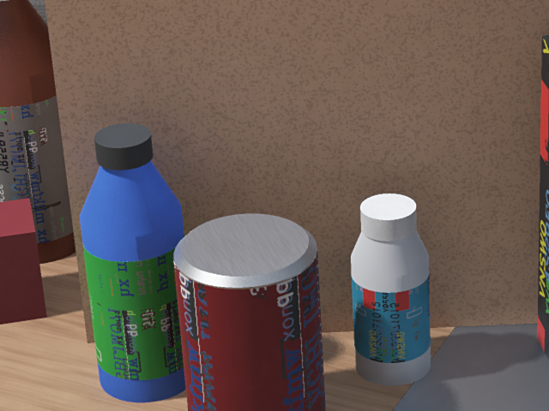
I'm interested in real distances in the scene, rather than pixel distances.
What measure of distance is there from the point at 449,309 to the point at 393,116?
0.13m

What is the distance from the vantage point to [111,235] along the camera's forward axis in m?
0.94

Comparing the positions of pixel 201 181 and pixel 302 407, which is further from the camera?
pixel 201 181

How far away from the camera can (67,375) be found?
40.10 inches

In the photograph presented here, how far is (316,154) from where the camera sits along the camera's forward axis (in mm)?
989

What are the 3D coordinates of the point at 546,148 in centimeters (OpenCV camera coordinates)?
(14.5, -3.0, 95.3)

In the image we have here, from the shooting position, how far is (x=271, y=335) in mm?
901

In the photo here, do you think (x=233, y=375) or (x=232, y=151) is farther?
(x=232, y=151)

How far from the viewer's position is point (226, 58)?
0.96 meters

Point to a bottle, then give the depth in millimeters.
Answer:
(390, 294), 963 millimeters

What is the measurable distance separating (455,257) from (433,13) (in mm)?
150

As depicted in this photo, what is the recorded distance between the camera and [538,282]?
3.368ft

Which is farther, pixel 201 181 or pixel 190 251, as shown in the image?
pixel 201 181

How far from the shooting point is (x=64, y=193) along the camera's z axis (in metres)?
1.12

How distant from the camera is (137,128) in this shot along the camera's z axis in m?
0.95

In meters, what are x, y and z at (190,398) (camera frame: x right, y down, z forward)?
(-0.045, 0.102, 0.944)

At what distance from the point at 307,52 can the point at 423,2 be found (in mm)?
68

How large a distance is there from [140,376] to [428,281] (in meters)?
0.17
